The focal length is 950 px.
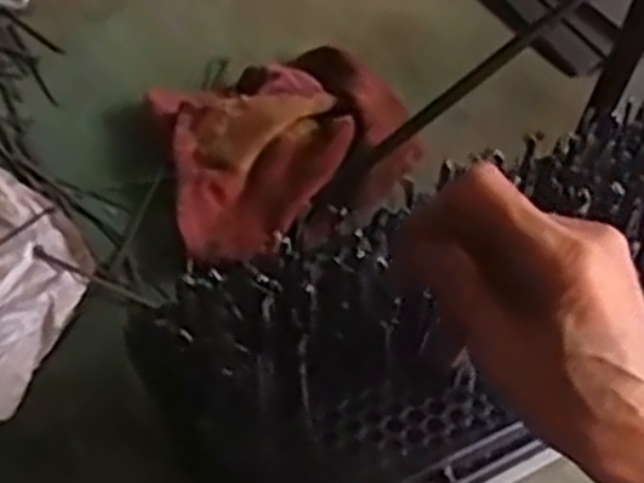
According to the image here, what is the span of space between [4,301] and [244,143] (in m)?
0.185

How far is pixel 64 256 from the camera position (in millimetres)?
592

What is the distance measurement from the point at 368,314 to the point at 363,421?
49 millimetres

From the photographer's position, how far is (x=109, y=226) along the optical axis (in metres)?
0.626

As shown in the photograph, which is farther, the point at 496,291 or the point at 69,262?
the point at 69,262

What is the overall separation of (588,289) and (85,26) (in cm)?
56.0

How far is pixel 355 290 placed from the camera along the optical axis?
44.6 cm

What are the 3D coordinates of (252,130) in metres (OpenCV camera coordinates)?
(-0.047, -0.075, 0.638)

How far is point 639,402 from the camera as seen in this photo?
331mm

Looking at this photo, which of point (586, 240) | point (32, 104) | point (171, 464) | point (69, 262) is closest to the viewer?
point (586, 240)

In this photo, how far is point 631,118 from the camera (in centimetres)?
54.8

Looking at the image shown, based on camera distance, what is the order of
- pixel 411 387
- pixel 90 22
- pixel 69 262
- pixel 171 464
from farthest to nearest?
pixel 90 22, pixel 69 262, pixel 171 464, pixel 411 387

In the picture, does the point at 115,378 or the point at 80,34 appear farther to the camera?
the point at 80,34

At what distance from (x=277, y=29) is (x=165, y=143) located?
7.14 inches

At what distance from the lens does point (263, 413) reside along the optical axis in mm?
437

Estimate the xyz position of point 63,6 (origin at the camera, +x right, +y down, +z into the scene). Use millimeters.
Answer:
(-210, -191, 773)

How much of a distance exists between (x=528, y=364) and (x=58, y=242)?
0.353 metres

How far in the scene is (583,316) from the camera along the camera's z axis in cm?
32.5

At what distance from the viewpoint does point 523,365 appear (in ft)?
1.140

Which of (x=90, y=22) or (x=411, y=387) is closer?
(x=411, y=387)

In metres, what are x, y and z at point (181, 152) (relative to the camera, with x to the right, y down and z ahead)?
(-0.095, -0.060, 0.637)

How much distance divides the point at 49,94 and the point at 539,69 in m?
0.389

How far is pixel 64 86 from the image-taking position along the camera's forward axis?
0.716 m
